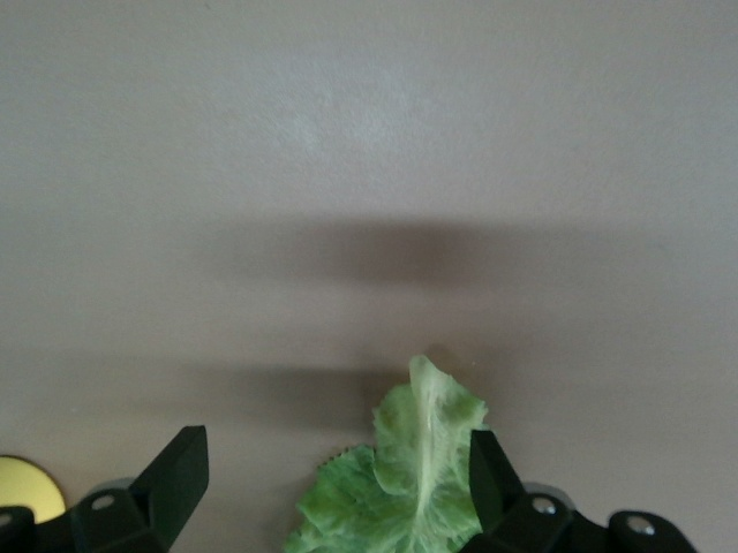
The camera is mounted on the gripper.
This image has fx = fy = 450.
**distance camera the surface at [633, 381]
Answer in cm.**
Looks like 22.2cm.

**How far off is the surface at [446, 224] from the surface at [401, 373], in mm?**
roughly 79mm

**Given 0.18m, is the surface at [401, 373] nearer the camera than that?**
No

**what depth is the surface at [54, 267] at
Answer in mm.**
Somewhere near 225mm.

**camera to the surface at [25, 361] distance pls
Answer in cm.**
The surface at [25, 361] sits about 23.7cm away.

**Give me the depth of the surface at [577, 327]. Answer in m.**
The camera is 0.218m from the surface at [577, 327].

